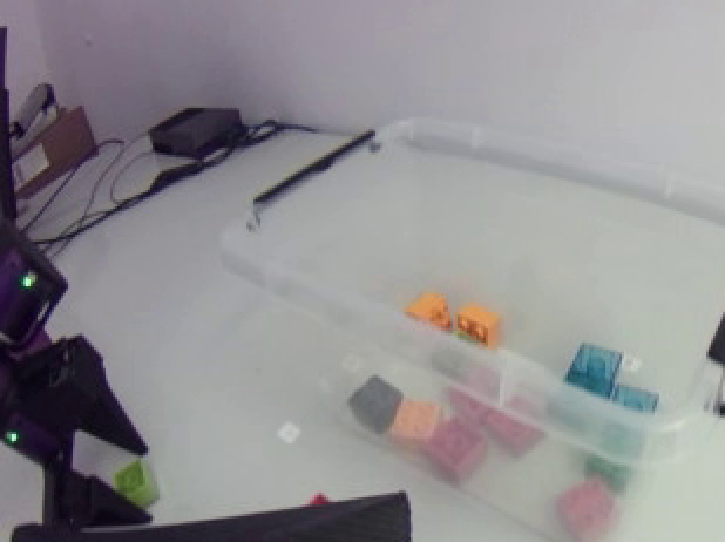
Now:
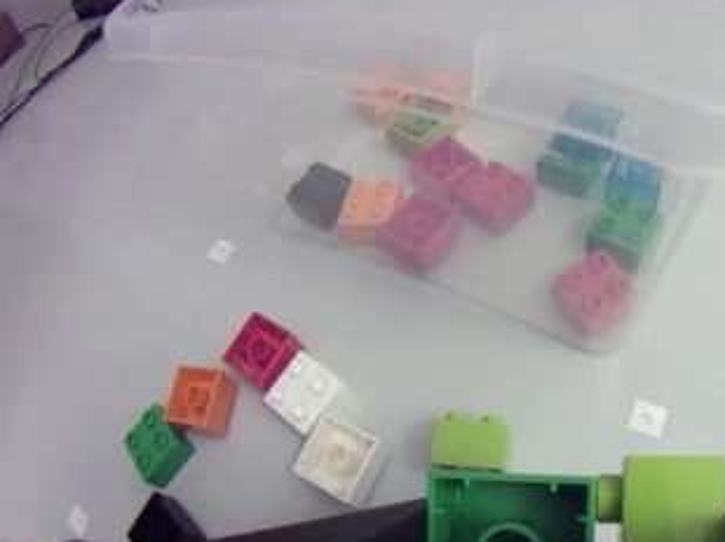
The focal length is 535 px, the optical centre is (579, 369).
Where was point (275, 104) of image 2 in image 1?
[357, 349]
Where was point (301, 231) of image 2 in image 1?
[358, 430]
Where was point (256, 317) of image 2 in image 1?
[320, 498]
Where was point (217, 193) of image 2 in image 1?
[285, 379]
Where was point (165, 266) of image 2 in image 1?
[236, 432]
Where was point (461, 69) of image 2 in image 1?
[495, 385]
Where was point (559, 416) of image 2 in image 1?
out of view
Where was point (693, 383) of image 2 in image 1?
out of view
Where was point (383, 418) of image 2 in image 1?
out of view
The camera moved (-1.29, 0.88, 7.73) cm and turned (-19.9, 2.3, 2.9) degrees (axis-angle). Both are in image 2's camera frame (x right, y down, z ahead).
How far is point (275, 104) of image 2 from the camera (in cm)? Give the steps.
Match in image 1: (357, 349)
Lens distortion: too large to triangulate
Depth by eye ≈ 16.0 cm
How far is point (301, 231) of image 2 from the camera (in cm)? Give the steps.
Match in image 1: (358, 430)
Lens distortion: too large to triangulate
Depth by eye ≈ 27.7 cm
